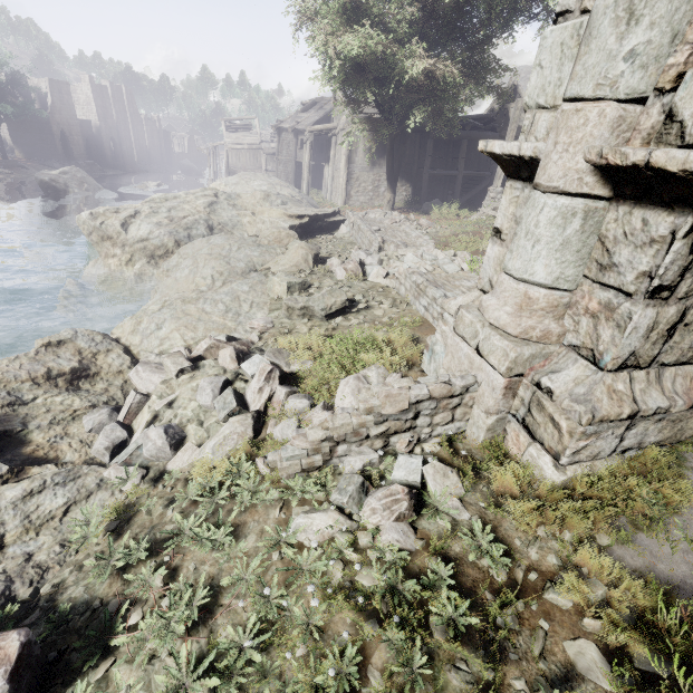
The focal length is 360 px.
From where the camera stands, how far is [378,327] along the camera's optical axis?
6224mm

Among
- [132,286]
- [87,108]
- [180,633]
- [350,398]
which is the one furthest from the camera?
[87,108]

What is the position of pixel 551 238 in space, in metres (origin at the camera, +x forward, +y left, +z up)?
(2.96, -1.70, 0.89)

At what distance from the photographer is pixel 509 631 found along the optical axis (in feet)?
7.66

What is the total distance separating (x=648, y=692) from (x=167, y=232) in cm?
1442

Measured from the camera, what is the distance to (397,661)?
85.7 inches

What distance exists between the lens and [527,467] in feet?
10.8

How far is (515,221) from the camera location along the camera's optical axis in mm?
3728

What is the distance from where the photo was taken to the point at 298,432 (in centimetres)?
356

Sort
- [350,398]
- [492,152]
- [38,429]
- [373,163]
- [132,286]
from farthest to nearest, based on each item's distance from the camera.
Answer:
[373,163], [132,286], [38,429], [350,398], [492,152]

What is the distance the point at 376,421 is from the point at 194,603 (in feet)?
6.75

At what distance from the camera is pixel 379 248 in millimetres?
10365

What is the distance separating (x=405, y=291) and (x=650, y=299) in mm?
4968

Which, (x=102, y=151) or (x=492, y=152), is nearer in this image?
(x=492, y=152)

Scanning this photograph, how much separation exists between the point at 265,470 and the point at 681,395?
3.94 m

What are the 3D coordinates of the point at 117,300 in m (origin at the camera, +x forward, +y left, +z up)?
(12.17, 7.78, 1.56)

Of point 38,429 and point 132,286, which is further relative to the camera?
point 132,286

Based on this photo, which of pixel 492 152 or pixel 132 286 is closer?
pixel 492 152

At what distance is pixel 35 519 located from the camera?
3.88 m

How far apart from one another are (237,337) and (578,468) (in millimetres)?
5571

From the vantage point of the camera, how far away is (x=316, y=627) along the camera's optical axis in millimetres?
2471

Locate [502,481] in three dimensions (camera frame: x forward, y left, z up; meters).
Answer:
(3.22, -1.42, -1.22)

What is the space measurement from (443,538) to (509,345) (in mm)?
1723
